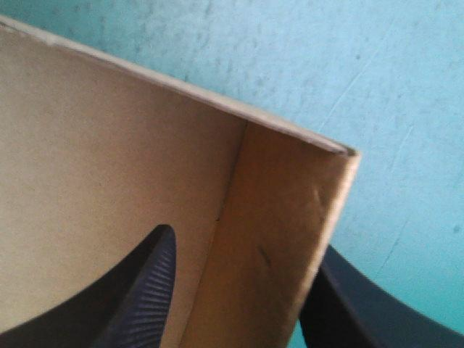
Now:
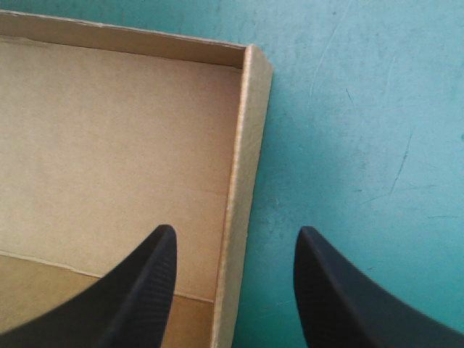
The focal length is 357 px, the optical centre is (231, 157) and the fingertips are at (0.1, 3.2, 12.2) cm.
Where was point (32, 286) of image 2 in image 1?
out of view
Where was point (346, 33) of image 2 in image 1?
[365, 86]
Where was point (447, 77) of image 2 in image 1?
[456, 161]
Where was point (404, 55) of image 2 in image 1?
[420, 127]
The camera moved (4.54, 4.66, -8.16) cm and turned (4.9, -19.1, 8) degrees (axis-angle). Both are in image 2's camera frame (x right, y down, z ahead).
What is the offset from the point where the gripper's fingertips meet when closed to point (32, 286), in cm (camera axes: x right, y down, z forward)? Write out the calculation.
In image 1: out of view, so can't triangulate
Estimated depth ≈ 26.7 cm
Right of the camera ≈ -14.7 cm
Down from the camera ≈ 9.5 cm
From the fingertips = (right, down, depth) − fingertips = (-14.7, 9.5, 26.7) − (0.1, 3.2, 12.2) = (-14.8, 6.3, 14.5) cm
Between the fingers? no
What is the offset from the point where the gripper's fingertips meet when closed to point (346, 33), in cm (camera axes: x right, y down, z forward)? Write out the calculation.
In image 1: (365, 86)
Lens distortion: small
With the camera's turn undone = (365, 86) rotated by (-4.9, 19.1, -8) degrees = (510, 76)
Disparity in x = 510 − 346 = 164 px
Pixels from centre = 510 − 231 = 279 px
Depth = (focal length × move right − pixels from centre × move ahead) / disparity = (357 × 4.54 − 279 × (-8.16)) / 164 = (1620.78 − (-2276.64)) / 164 = 3897.42 / 164 = 23.8 cm
Right of the camera ≈ 7.6 cm
Down from the camera ≈ -8.1 cm
From the fingertips = (right, down, depth) − fingertips = (7.6, -8.1, 23.8) − (0.1, 3.2, 12.2) = (7.5, -11.3, 11.6) cm
Between the fingers? no
